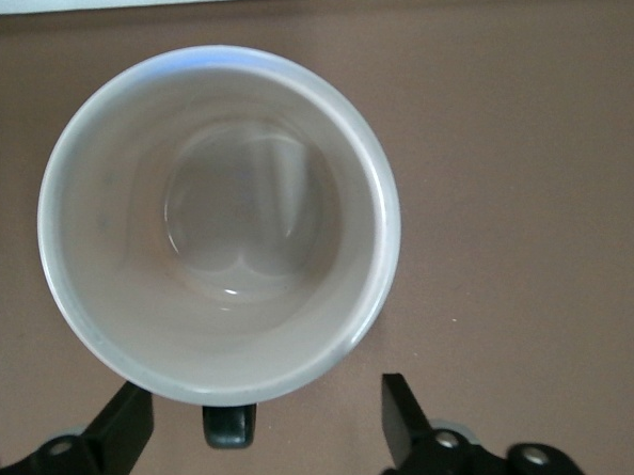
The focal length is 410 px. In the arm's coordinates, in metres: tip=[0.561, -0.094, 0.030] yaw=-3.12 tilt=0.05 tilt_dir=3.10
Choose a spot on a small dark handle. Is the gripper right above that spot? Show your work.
Small dark handle: at (231, 425)
Going straight down, the gripper lands at: (267, 382)
Offset right in the image ≈ -0.011 m
Offset up in the image ≈ 0.002 m
Image right, in the arm's axes = (cos(yaw), sin(yaw)) = (cos(-3.12), sin(-3.12)) = (-1.000, -0.022)
Image up, in the arm's axes = (-sin(yaw), cos(yaw)) = (0.022, -1.000)
Move = offset right × image right + offset up × image up = -0.011 × (-1.000, -0.022) + 0.002 × (0.022, -1.000) = (0.011, -0.002) m
Target = tip + move = (0.561, -0.094) + (0.011, -0.002) = (0.572, -0.096) m
Length of the move = √(0.011² + (-0.002)²) = 0.011 m
Lined up (within 0.02 m)? 0.011 < 0.02, so yes
